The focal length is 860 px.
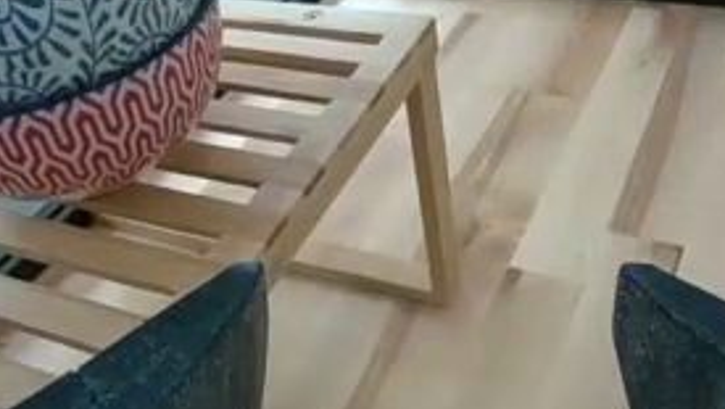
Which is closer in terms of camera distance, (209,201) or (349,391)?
(209,201)

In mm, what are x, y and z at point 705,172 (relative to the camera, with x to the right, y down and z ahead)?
(211, -20, 523)

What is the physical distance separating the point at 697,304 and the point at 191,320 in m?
0.053

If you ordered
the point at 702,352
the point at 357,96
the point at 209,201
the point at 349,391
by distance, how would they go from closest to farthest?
1. the point at 702,352
2. the point at 209,201
3. the point at 357,96
4. the point at 349,391

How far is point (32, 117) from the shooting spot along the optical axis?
25.0 centimetres

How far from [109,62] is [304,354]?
0.797 feet

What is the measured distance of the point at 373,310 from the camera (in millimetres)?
475

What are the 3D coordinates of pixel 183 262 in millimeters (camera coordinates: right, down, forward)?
(-57, 18, 273)

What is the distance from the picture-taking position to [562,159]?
55.1cm

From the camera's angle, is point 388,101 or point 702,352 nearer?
point 702,352

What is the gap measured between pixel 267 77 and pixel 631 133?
299 mm

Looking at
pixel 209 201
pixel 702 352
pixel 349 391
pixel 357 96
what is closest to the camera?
pixel 702 352

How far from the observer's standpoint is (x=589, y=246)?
1.605 ft

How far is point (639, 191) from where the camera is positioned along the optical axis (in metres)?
0.518

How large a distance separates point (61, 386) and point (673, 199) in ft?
1.586

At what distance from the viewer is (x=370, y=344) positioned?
0.457 m

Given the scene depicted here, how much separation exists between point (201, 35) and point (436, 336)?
0.764 ft

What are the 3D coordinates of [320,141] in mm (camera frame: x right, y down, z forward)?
(-15, -24, 315)

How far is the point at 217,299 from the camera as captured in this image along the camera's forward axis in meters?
0.093

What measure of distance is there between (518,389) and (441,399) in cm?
3.8

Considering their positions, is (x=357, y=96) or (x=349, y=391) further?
(x=349, y=391)

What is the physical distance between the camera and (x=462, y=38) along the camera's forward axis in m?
0.685

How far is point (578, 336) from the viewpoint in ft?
1.444
